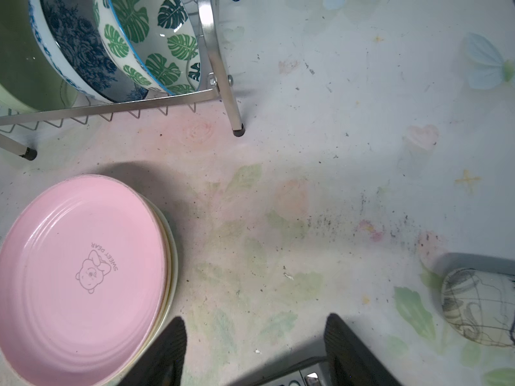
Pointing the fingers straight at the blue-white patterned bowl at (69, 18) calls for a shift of 0.187 meters to the left and 0.146 meters up.
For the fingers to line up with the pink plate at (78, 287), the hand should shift 0.196 meters to the left.
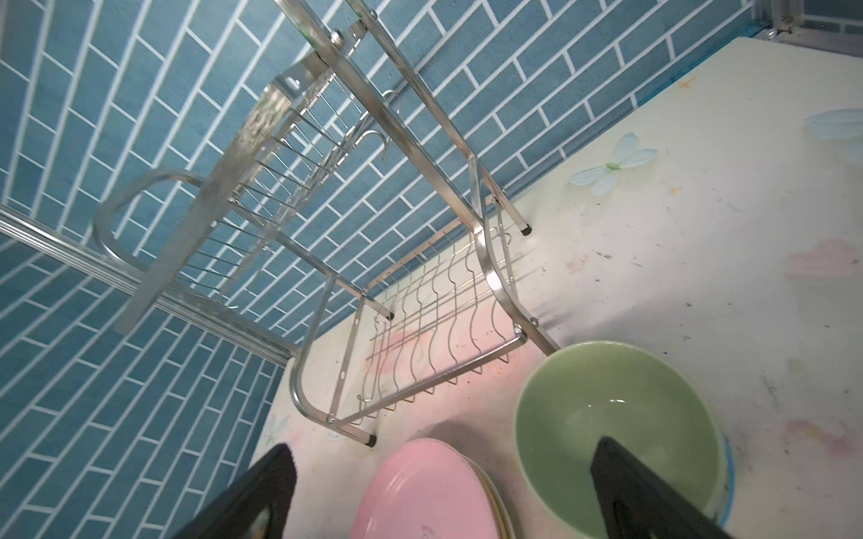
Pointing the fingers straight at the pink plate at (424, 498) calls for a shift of 0.014 meters to the left and 0.259 meters down.
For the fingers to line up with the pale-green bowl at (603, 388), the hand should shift 0.121 meters to the right.
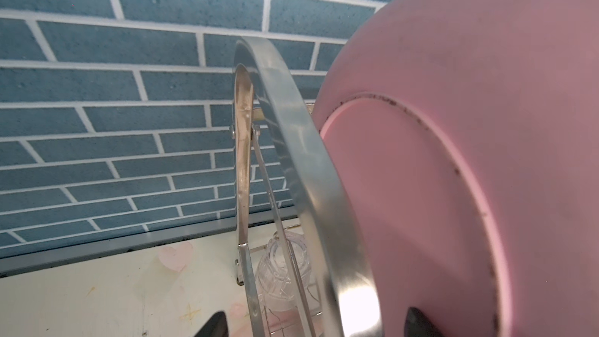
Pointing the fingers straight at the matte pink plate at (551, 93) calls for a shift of 0.049 meters to the right and 0.078 meters up.
